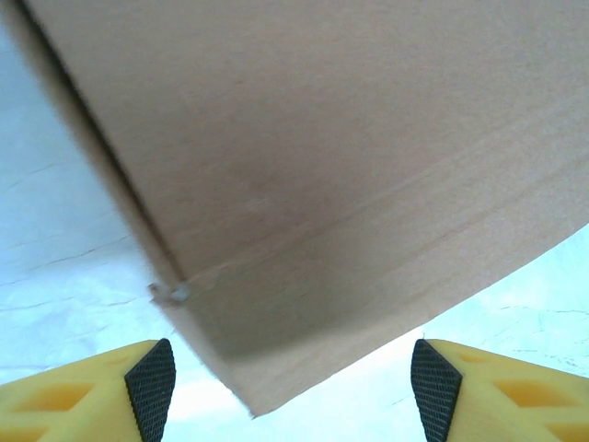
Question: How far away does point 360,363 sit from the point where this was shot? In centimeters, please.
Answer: About 16.9 centimeters.

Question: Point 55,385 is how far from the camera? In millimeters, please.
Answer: About 69 millimeters.

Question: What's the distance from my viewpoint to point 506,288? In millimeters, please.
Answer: About 185 millimeters.

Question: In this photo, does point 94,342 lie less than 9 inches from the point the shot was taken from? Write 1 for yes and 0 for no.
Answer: 1

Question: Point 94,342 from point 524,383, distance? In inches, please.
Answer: About 5.7 inches.

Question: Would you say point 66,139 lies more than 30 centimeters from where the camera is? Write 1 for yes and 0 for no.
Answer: 0

